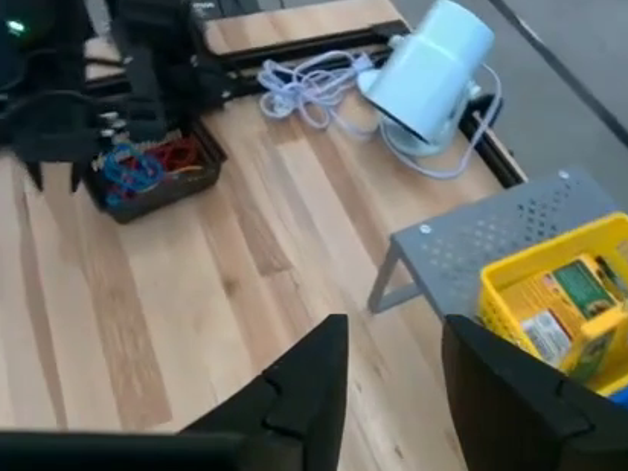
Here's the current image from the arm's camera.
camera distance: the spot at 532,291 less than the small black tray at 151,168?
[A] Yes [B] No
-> [A] Yes
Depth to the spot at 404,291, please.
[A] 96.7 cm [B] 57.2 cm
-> [B] 57.2 cm
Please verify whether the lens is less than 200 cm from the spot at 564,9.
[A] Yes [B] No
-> [B] No
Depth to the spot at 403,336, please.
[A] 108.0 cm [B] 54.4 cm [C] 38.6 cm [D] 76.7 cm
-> [B] 54.4 cm
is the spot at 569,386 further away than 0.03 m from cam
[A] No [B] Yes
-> [B] Yes
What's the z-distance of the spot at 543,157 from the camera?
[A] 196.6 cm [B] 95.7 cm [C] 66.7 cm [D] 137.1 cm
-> [A] 196.6 cm
